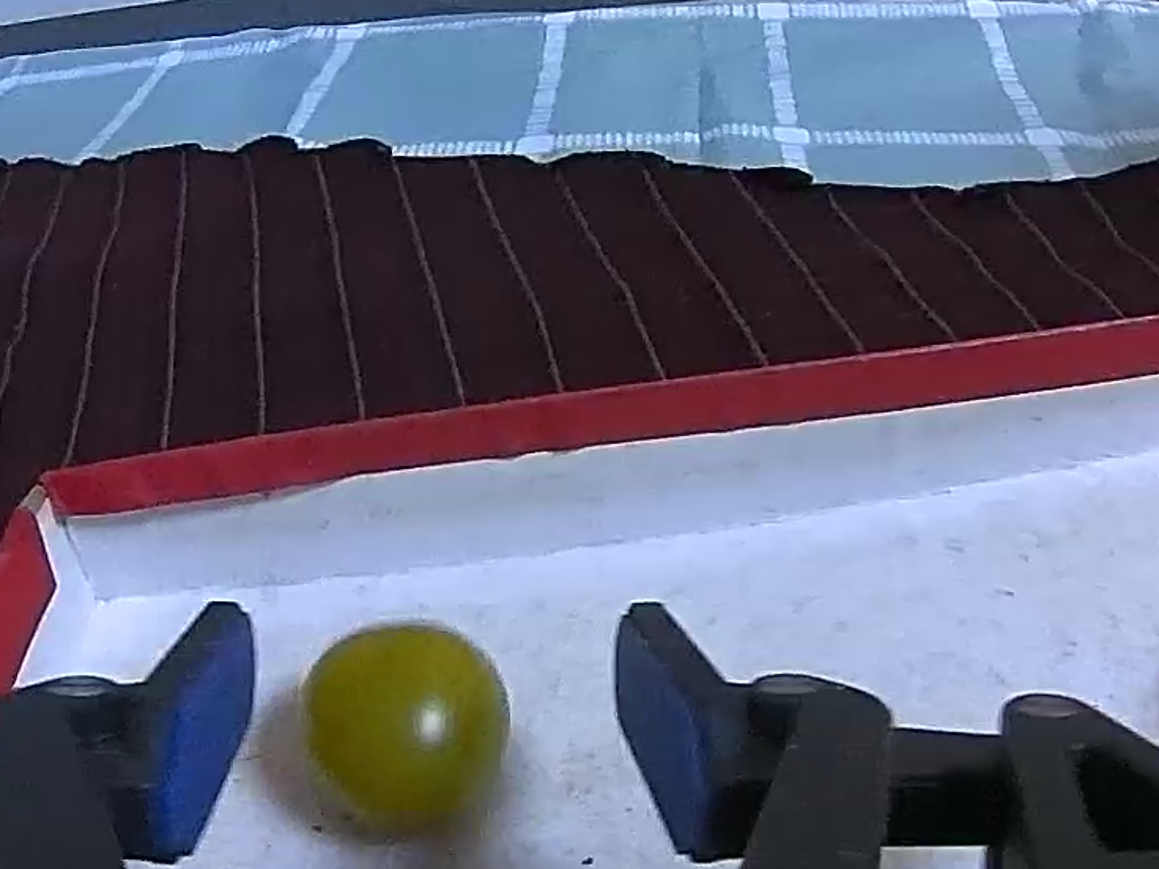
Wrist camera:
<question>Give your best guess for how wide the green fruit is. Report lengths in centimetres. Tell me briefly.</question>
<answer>Maybe 3.2 cm.</answer>
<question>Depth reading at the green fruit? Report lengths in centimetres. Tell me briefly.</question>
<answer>About 17.3 cm.</answer>
